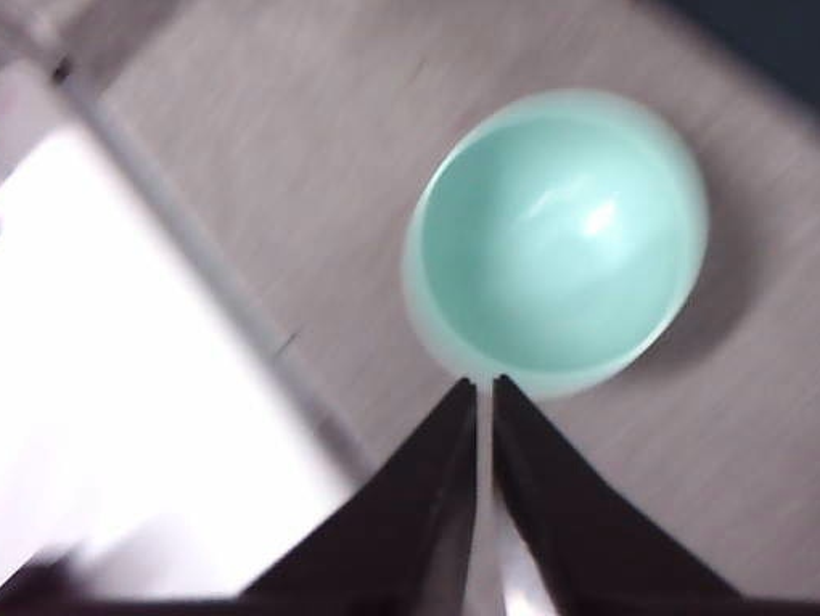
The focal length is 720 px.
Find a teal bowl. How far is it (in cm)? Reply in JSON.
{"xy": [555, 245], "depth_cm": 35.0}
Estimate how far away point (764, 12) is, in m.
0.356
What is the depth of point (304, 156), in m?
0.410
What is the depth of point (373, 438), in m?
0.347
